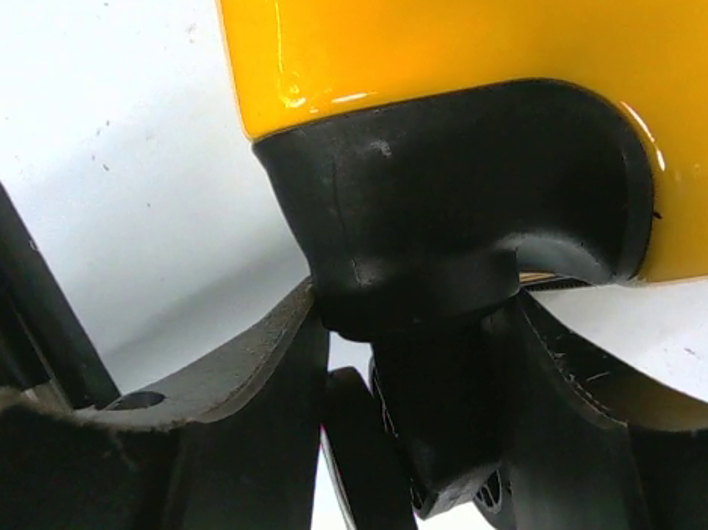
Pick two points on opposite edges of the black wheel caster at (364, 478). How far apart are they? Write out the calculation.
Physical span ≈ 1.6 cm
Opposite edges: (336, 488), (400, 467)
Apparent span = sqrt((400 - 336)^2 + (488 - 467)^2) = 67 px
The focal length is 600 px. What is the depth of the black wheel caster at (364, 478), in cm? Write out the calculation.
Depth = focal length * physical span / apparent span = 600 * 1.6 / 67 = 14.3 cm
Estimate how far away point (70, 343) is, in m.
0.345
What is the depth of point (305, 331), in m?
0.114
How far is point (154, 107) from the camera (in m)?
0.341
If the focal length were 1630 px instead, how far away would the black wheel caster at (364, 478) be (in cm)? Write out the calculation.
Depth = focal length * physical span / apparent span = 1630 * 1.6 / 67 = 38.9 cm
